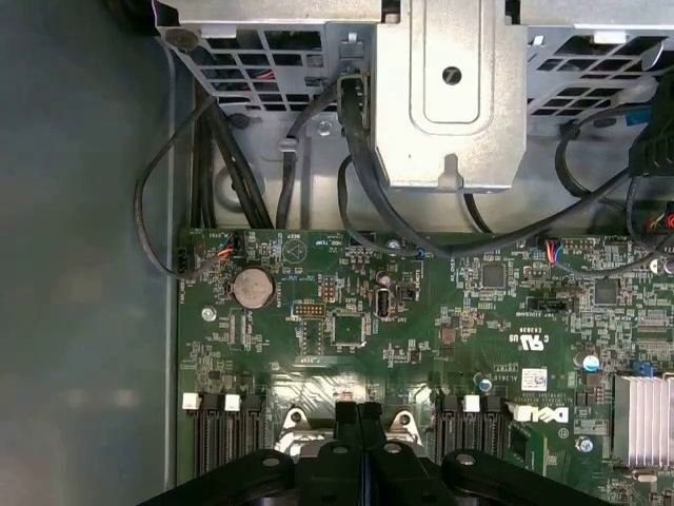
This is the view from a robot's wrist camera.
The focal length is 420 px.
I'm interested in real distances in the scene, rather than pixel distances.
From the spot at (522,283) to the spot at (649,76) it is 103 mm.
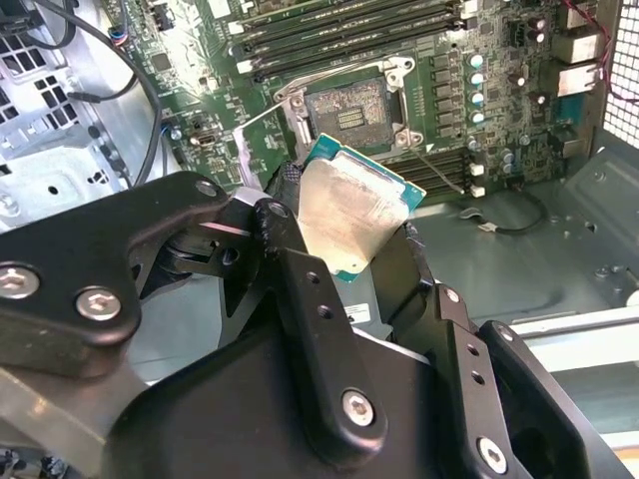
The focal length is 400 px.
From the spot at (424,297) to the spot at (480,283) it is 161 mm.
